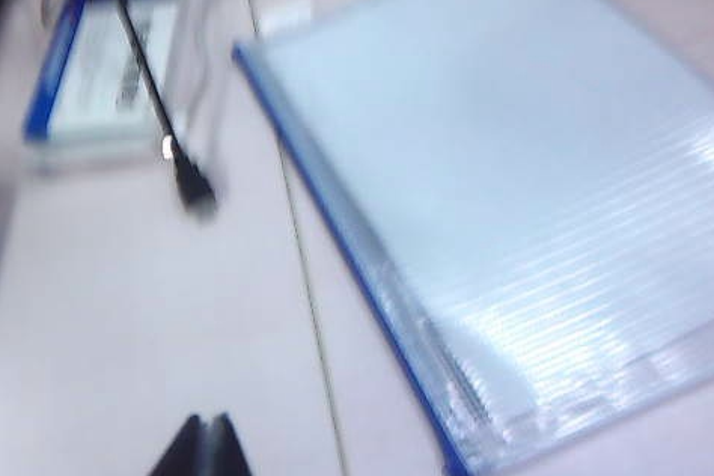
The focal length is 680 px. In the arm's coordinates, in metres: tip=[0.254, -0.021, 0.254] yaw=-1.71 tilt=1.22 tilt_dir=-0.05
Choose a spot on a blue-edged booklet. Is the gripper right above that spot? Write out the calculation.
Blue-edged booklet: at (104, 67)
Going straight down, the gripper lands: below the image
Offset right in the image ≈ -0.164 m
Offset up in the image ≈ 0.332 m
Image right, in the arm's axes = (cos(yaw), sin(yaw)) = (cos(-1.71), sin(-1.71)) = (-0.139, -0.990)
Image up, in the arm's axes = (-sin(yaw), cos(yaw)) = (0.990, -0.139)
Move = offset right × image right + offset up × image up = -0.164 × (-0.139, -0.990) + 0.332 × (0.990, -0.139) = (0.351, 0.116) m
Target = tip + move = (0.254, -0.021) + (0.351, 0.116) = (0.605, 0.095) m
Length of the move = √(0.351² + 0.116²) = 0.370 m
Lined up (within 0.02 m)? 0.370 ≥ 0.02, so no
